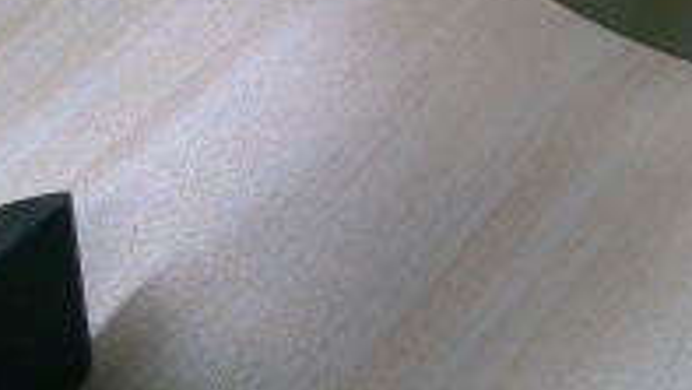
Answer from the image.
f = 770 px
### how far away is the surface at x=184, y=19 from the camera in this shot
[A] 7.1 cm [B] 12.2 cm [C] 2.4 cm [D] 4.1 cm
B

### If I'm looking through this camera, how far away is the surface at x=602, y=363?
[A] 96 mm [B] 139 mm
A

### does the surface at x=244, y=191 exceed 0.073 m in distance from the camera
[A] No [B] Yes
B

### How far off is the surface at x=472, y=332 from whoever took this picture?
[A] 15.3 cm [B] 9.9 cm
B

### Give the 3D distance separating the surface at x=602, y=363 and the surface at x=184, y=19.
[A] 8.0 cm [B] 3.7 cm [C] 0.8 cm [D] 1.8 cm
A

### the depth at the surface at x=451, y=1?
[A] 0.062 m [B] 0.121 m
B

